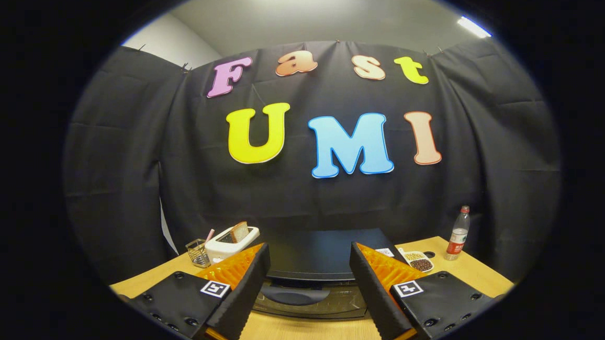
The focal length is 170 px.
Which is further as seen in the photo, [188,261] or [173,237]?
[173,237]

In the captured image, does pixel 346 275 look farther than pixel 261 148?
No

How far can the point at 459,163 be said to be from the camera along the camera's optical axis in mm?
587

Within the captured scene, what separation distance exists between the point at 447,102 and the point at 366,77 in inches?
20.10

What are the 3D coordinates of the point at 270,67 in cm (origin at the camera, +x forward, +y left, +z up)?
(82.2, 19.8, 69.3)

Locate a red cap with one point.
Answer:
(465, 210)

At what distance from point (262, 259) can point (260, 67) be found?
1.086 metres

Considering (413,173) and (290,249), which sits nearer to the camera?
(290,249)

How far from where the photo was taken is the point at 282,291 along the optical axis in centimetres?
18.9

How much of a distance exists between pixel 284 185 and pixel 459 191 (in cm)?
86.1

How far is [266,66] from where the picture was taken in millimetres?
826

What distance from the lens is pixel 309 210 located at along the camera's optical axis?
69.7 centimetres

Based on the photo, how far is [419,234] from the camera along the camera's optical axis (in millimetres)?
624

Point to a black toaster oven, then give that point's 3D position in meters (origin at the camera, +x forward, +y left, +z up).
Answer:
(317, 257), at (0.283, -0.026, -0.187)

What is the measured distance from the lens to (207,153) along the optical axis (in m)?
0.765

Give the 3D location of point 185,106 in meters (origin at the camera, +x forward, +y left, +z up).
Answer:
(0.829, 0.751, 0.474)

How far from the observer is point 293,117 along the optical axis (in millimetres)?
754

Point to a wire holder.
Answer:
[198,252]

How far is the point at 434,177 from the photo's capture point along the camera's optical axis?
64.2cm

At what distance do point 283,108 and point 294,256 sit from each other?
0.709m
